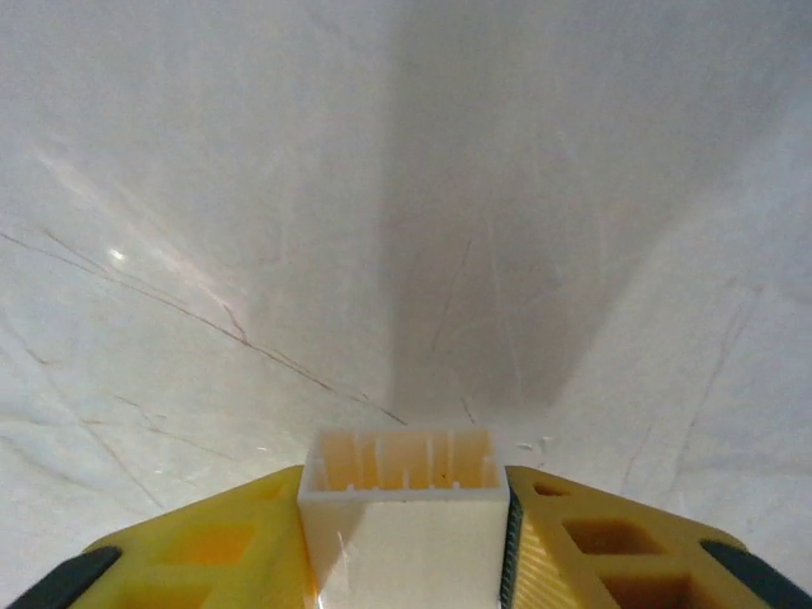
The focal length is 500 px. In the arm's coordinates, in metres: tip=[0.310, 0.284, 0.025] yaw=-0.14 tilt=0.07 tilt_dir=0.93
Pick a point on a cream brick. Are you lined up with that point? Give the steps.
Cream brick: at (404, 508)
Spot straight below the gripper: (408, 494)
Offset right in the image ≈ 0.000 m
Offset up in the image ≈ 0.010 m, after correcting for the viewing angle (in raw pixels, the point is below the landing spot)
Image right, in the arm's axes = (cos(yaw), sin(yaw)) = (cos(-0.14), sin(-0.14)) = (0.990, -0.140)
Image up, in the arm's axes = (-sin(yaw), cos(yaw)) = (0.140, 0.990)
Move = offset right · image right + offset up · image up = 0.000 · (0.990, -0.140) + 0.010 · (0.140, 0.990) = (0.001, 0.010) m
Target = tip + move = (0.310, 0.284) + (0.001, 0.010) = (0.311, 0.294) m
Distance to move = √(0.001² + 0.010²) = 0.010 m
Lined up (within 0.02 m)? 0.010 < 0.02, so yes
